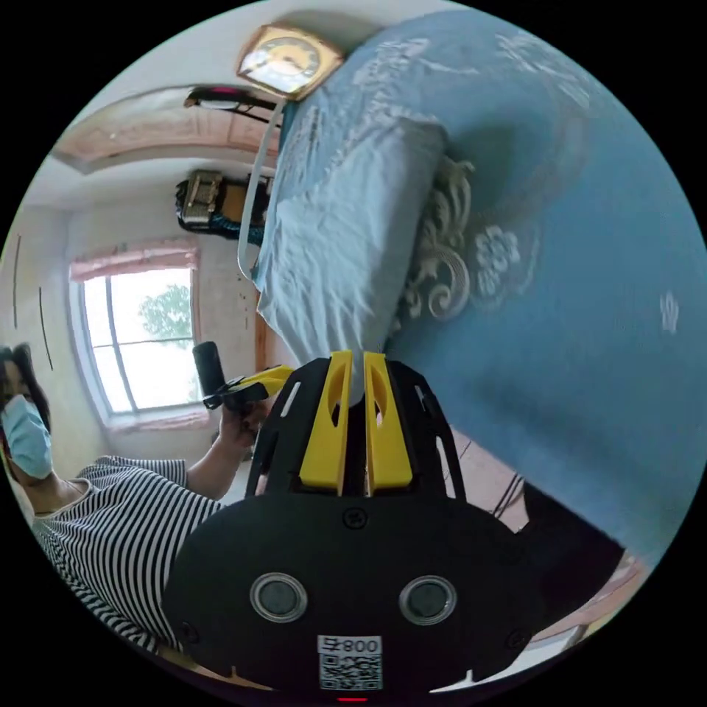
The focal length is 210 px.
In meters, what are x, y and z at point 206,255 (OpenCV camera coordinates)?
(-2.261, -1.554, 2.383)

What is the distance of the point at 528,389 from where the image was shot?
0.114 metres

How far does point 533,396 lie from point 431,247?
0.472 ft

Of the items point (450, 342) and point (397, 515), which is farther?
point (450, 342)

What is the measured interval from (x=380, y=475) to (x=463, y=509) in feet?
0.093

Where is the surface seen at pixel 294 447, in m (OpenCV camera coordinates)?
(-0.022, 0.031, 0.067)

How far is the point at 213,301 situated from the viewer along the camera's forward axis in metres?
2.763

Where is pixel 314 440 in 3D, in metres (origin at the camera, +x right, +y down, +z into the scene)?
(-0.016, 0.029, 0.070)

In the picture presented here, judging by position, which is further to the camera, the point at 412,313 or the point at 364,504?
the point at 412,313

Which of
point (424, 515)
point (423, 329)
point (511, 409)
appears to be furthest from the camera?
point (423, 329)

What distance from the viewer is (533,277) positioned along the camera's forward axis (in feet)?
0.324

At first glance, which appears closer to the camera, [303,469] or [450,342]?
[303,469]

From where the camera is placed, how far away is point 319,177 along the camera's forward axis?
1.214 ft

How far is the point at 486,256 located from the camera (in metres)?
0.122

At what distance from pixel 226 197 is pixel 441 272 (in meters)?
2.809

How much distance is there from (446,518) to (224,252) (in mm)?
3639

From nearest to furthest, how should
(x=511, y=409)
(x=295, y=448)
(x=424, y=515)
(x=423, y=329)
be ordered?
1. (x=424, y=515)
2. (x=295, y=448)
3. (x=511, y=409)
4. (x=423, y=329)

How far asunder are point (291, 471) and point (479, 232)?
0.598 feet

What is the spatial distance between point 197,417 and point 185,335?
63.33 inches

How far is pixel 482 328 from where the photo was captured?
140 mm

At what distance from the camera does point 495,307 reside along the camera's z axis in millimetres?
128

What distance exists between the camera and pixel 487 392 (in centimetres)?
14.1

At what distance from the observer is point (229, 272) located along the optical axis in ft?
8.928
